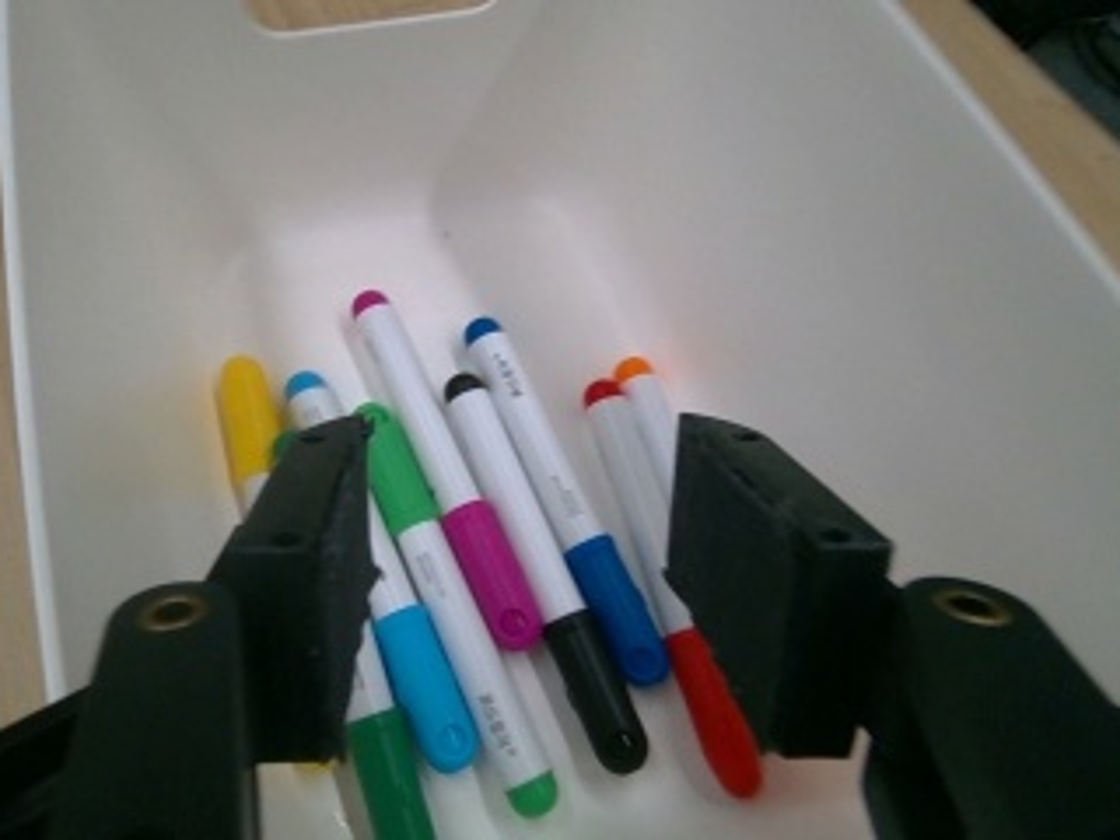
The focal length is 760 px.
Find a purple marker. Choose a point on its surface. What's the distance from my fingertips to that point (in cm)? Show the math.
Where the fingertips would meet: at (517, 464), depth ≈ 11.2 cm
Purple marker: at (470, 523), depth ≈ 23.6 cm
Ahead = object depth − fingertip depth = 23.6 − 11.2 = 12.4 cm
Right of the fingertips ≈ -0.5 cm
Down from the fingertips ≈ 2.6 cm
Total distance = √(ahead² + right² + down²) = √(12.4² + (-0.5)² + 2.6²) = 12.7 cm
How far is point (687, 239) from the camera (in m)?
0.26
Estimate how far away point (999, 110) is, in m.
0.38
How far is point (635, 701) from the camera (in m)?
0.23
